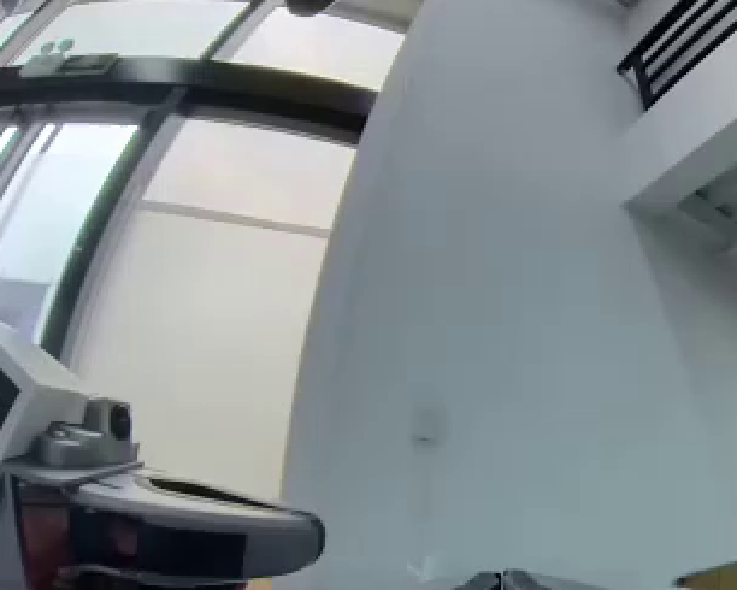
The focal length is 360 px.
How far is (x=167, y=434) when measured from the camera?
1241 millimetres

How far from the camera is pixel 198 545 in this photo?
4.63 inches

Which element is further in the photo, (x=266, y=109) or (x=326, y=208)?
(x=266, y=109)

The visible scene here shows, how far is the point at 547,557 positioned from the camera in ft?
2.661

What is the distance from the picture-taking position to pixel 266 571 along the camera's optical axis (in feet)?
0.408

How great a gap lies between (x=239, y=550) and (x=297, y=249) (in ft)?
4.796

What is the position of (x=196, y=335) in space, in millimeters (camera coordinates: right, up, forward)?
(-643, -127, 1392)

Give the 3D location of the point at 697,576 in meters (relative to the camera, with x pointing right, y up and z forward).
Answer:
(1.250, -1.080, 0.739)

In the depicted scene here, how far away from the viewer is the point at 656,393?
3.548ft

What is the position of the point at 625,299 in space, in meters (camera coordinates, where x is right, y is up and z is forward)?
(1.010, 0.032, 1.239)

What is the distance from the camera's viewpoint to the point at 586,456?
0.957 meters

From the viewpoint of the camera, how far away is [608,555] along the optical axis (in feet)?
2.653

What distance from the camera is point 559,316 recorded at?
3.816 ft

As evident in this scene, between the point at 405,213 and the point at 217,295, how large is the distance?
0.766 meters

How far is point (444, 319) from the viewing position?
3.651ft

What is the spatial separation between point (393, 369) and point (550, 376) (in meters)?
0.524

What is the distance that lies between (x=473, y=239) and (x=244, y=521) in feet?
4.013

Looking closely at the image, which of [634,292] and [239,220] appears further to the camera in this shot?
[239,220]

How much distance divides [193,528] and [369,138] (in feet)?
4.625

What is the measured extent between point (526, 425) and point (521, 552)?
404mm
